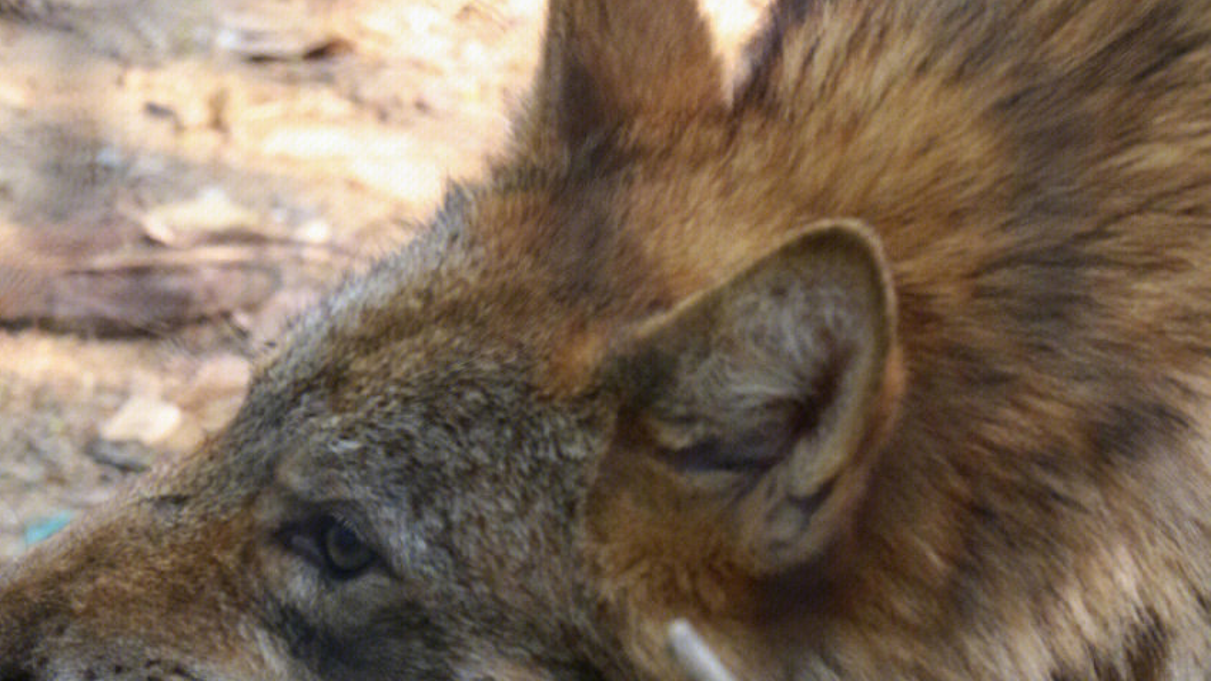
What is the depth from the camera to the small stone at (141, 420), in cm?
594.1
